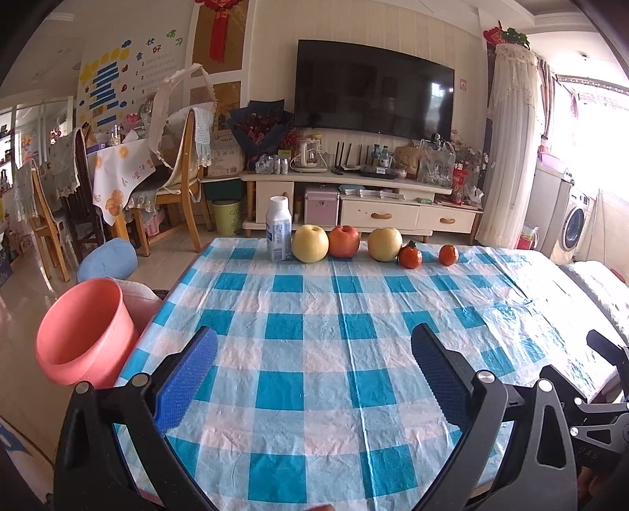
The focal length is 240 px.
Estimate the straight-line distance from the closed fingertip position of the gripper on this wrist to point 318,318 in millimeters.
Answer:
255

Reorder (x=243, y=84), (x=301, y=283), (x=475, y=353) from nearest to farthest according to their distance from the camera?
(x=475, y=353)
(x=301, y=283)
(x=243, y=84)

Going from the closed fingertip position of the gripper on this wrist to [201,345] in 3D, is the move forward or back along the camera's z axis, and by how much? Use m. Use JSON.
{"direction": "back", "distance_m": 0.038}

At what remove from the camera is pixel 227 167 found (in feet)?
4.926

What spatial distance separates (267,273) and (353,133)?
1.525 metres

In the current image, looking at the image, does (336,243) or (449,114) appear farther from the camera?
(449,114)

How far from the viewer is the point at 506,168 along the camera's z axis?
4.310 feet

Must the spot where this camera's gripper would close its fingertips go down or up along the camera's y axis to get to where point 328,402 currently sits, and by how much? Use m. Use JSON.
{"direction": "down", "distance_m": 0.133}

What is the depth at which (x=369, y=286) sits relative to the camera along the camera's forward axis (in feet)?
1.521

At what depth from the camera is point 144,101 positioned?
4.292 feet

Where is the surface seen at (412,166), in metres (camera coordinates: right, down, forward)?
(0.722, -0.702, 1.619)

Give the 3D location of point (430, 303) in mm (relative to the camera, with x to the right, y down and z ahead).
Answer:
(217, 82, 419)

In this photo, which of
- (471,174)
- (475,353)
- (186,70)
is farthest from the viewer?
(471,174)

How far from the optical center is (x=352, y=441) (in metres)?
0.204

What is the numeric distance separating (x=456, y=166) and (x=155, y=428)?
1966 millimetres

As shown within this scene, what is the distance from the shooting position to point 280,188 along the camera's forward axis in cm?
147.9

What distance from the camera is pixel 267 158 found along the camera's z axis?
4.577ft

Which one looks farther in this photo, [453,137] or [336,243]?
[453,137]

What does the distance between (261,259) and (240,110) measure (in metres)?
1.384

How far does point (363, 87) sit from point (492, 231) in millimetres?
1478

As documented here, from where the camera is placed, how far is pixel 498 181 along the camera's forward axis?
4.624 ft

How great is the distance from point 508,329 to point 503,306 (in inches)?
2.96

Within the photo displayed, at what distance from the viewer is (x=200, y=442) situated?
182 millimetres

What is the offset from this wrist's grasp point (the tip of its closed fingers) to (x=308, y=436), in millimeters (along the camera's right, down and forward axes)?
(-8, 153, 79)

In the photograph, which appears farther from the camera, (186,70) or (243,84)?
(243,84)

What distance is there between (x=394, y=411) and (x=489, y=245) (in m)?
1.928

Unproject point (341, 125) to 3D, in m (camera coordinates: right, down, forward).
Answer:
(0.177, -0.958, 1.529)
